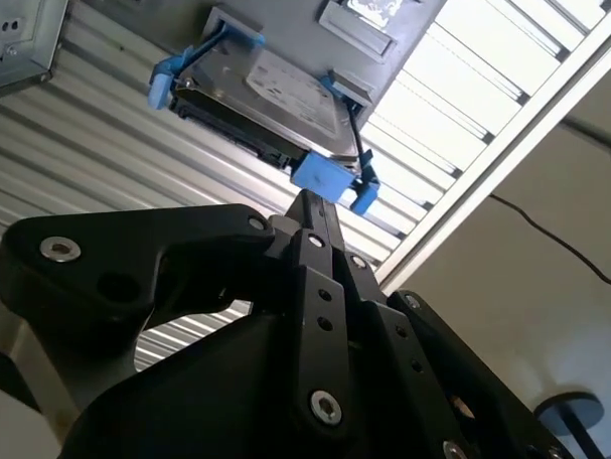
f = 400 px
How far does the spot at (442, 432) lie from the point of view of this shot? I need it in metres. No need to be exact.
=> 0.07m
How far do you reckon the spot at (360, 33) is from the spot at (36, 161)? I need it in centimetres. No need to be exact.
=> 30cm
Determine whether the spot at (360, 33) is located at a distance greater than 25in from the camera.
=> No
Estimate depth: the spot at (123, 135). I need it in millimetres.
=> 342mm
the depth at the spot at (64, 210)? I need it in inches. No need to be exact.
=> 15in
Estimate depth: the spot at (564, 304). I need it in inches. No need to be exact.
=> 59in
